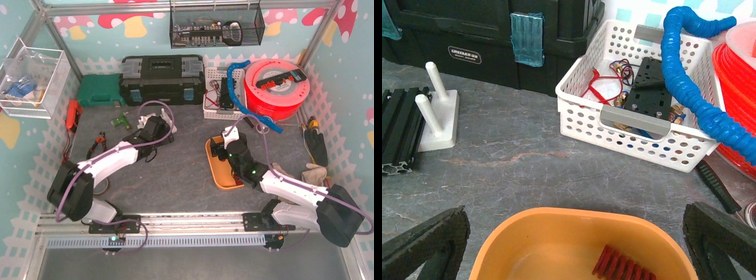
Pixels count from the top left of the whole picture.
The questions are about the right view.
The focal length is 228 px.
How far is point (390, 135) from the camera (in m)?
0.28
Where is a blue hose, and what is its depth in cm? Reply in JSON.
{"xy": [692, 87], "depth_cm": 25.8}
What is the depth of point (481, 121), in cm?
34.9
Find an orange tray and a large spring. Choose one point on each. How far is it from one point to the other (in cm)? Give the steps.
Orange tray: pixel (528, 234), depth ≈ 20.4 cm
Large spring: pixel (625, 270), depth ≈ 19.9 cm
Gap across the image ≈ 9.1 cm
Depth gap = 20.4 − 19.9 = 0.5 cm
Total distance = √(gap across the image² + depth gap²) = √(9.1² + 0.5²) = 9.1 cm
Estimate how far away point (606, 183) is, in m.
0.29
